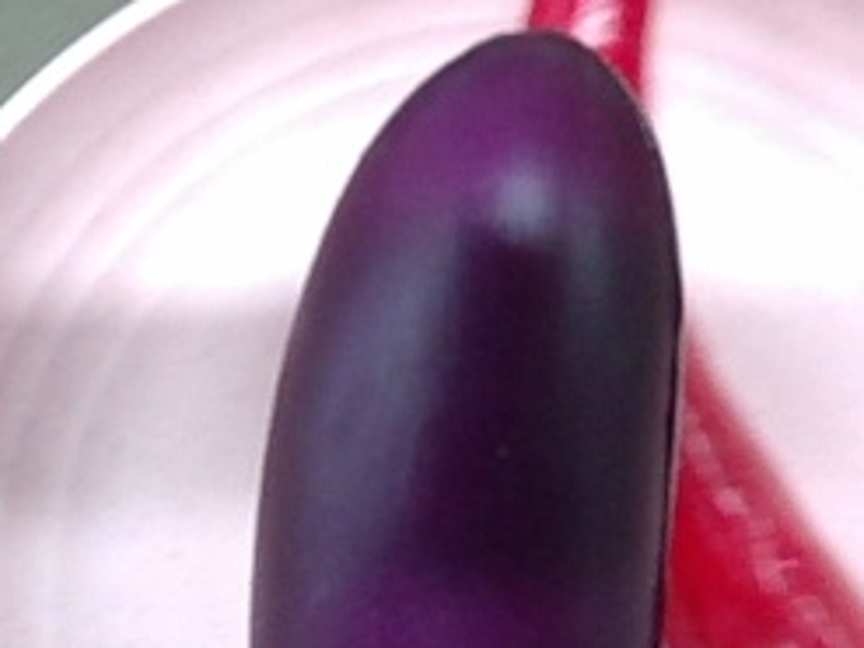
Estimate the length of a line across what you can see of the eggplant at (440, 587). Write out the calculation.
Real size ≈ 3.7 cm
Opposite edges: (257, 575), (658, 603)
Size in the image = sqrt((658 - 257)^2 + (603 - 575)^2) = 402 px
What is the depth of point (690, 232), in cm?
20.3
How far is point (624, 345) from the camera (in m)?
0.115
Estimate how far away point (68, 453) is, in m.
0.193
